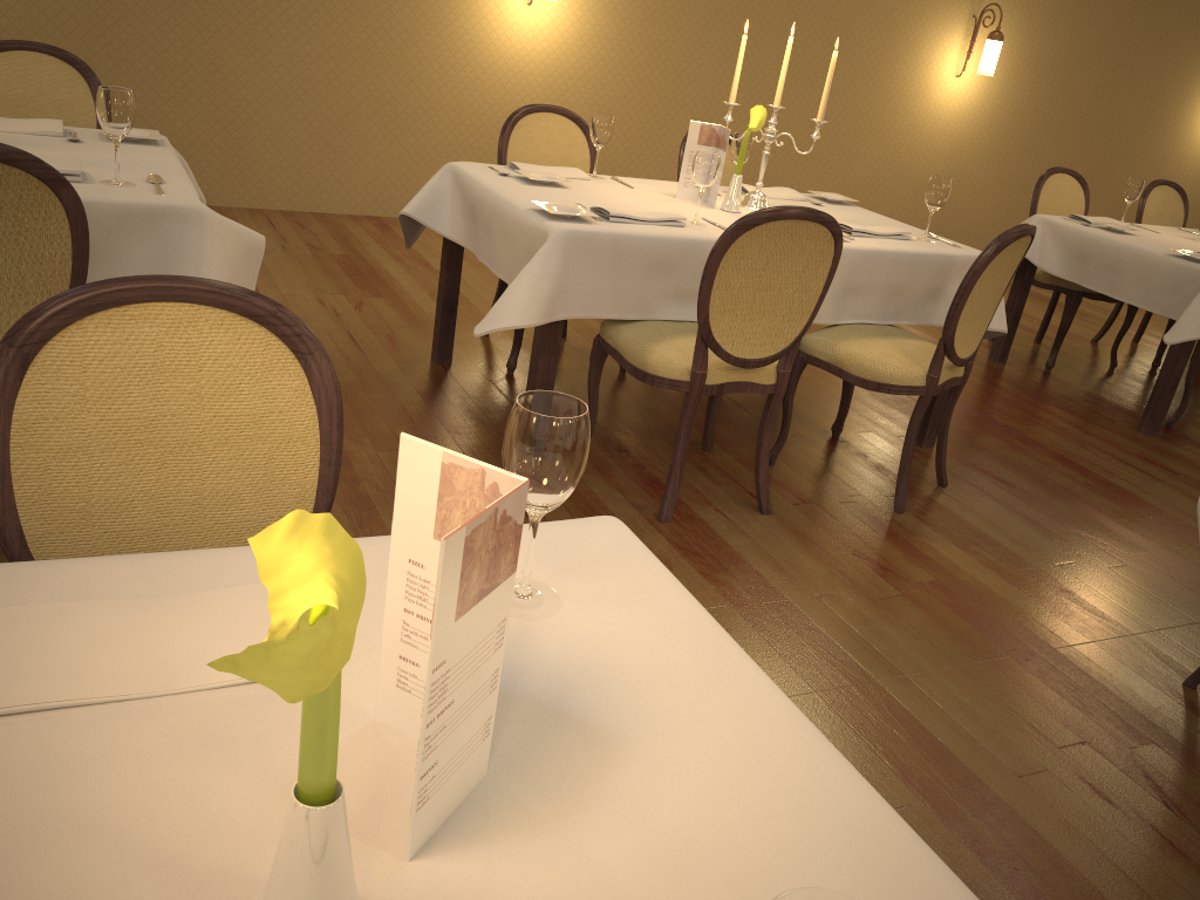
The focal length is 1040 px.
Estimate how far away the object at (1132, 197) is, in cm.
522.3
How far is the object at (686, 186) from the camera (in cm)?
370.8
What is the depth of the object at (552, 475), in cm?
108.1
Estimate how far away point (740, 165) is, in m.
4.014
